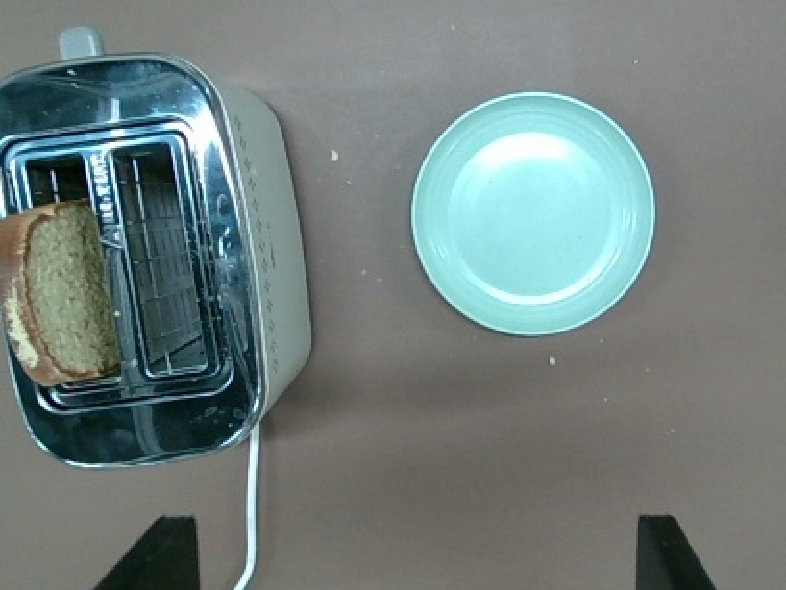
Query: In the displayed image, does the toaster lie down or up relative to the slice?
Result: Up.
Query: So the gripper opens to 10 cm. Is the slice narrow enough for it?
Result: Yes.
